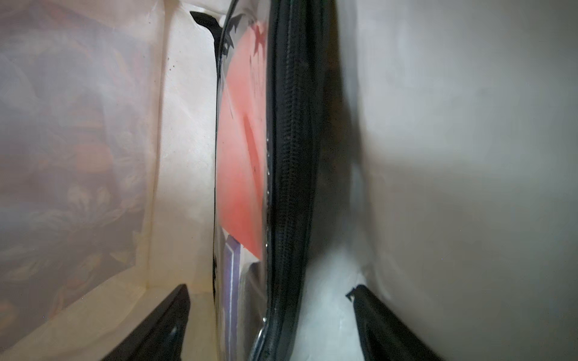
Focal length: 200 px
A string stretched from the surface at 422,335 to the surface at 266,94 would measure 10.8 cm.
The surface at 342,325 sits 11.7 cm from the camera.
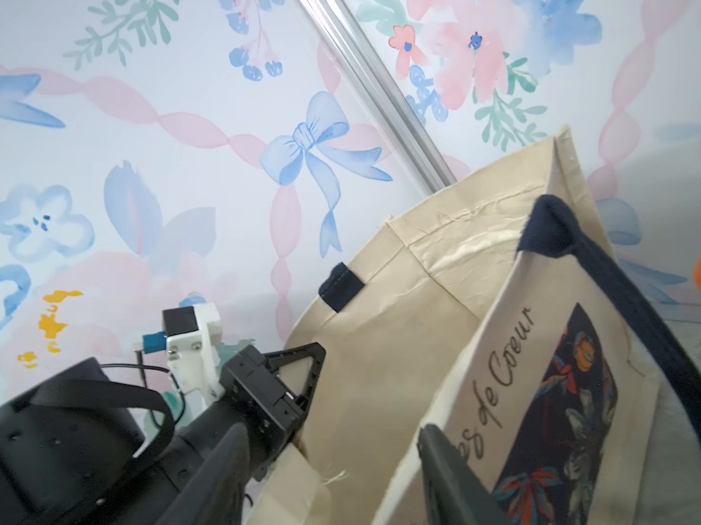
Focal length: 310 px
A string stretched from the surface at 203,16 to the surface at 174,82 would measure 8.6 cm.
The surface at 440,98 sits 40.0 cm from the camera.
